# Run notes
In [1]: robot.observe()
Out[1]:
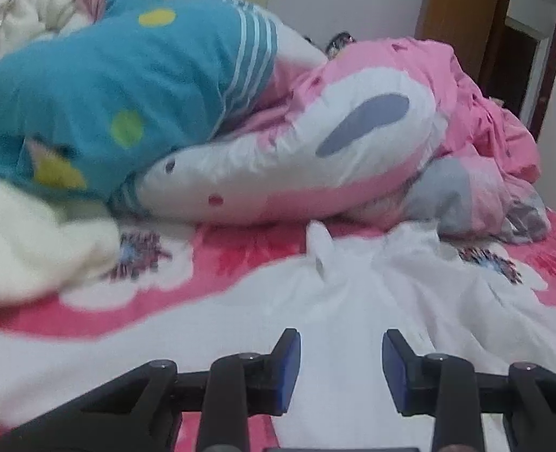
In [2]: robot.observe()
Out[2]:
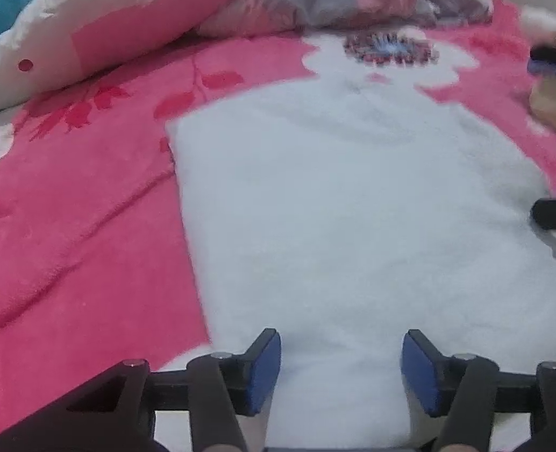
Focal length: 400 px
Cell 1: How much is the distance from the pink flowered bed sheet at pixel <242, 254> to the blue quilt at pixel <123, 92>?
285 millimetres.
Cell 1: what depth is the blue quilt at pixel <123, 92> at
502 millimetres.
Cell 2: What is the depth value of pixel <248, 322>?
160 millimetres.
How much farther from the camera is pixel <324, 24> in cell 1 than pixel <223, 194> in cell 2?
2343 millimetres.
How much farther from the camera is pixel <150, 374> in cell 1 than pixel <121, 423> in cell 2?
25 millimetres.
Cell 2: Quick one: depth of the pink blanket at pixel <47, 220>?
276 millimetres.
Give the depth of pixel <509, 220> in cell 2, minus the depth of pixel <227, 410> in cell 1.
114 millimetres.
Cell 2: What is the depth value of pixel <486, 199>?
202 millimetres.
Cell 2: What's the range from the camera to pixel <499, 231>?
186 millimetres.
